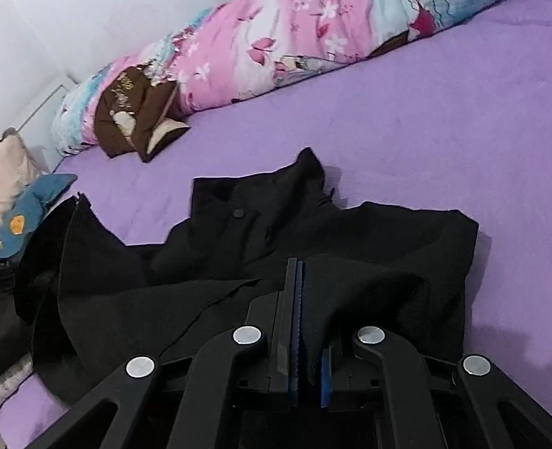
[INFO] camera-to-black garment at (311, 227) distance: 15.1 in
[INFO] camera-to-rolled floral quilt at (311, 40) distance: 24.7 in
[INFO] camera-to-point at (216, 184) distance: 20.4 in
